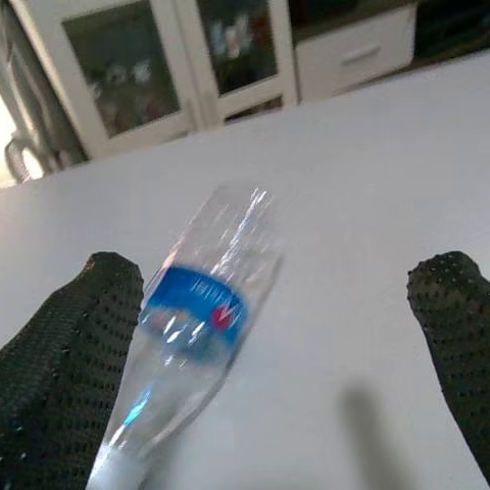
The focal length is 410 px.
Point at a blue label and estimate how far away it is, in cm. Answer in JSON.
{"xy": [192, 306], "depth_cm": 19.4}
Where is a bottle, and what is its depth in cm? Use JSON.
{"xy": [210, 286], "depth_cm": 20.1}
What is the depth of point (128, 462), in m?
0.177
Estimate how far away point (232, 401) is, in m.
0.193
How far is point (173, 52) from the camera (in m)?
1.055
